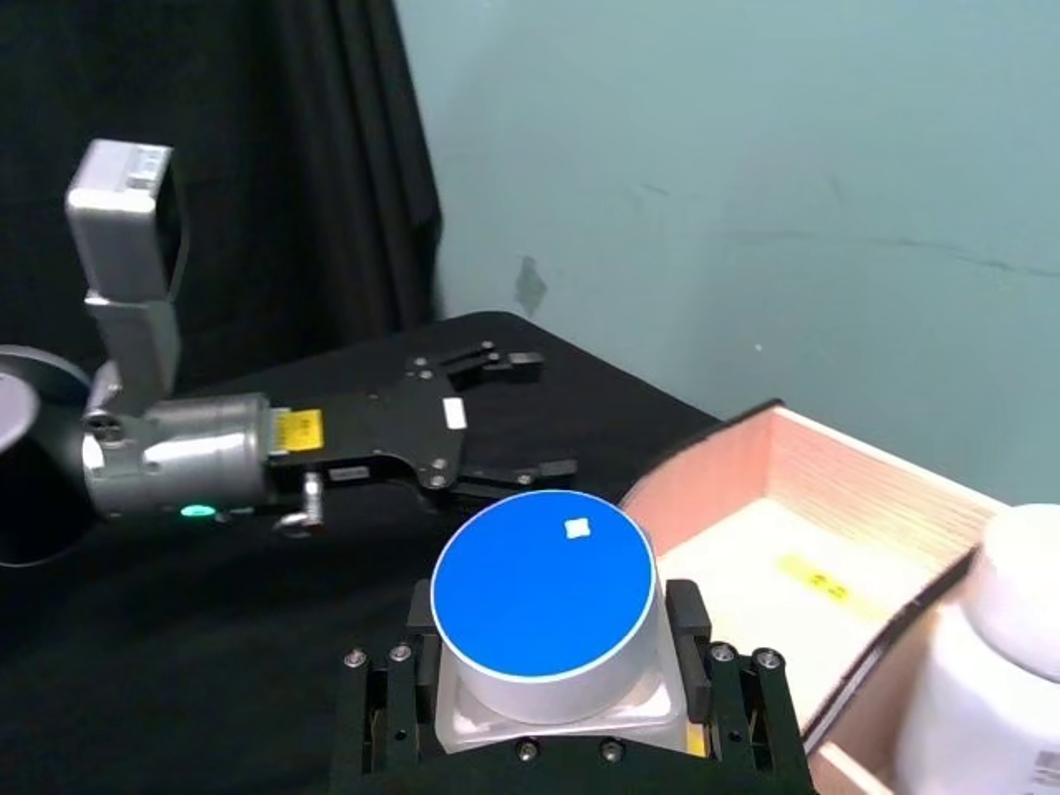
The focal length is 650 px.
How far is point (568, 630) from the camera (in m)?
0.12
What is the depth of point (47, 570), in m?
0.46
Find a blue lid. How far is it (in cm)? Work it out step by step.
Position in the image: (542, 583)
Opposite edges: (433, 583), (653, 583)
Size in the image = 653 − 433 = 220 px
Real size ≈ 4.6 cm
Distance = focal length × real size ÷ size in the image = 650 × 4.6 ÷ 220 = 13.6 cm
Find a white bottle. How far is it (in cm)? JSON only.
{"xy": [981, 732], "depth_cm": 15.9}
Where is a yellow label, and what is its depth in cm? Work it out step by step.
Position in the image: (300, 429)
Opposite edges: (278, 432), (321, 429)
Size in the image = √((321 − 278)² + (432 − 429)²) = 43 px
Real size ≈ 2.1 cm
Distance = focal length × real size ÷ size in the image = 650 × 2.1 ÷ 43 = 31.7 cm
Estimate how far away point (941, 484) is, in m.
0.26
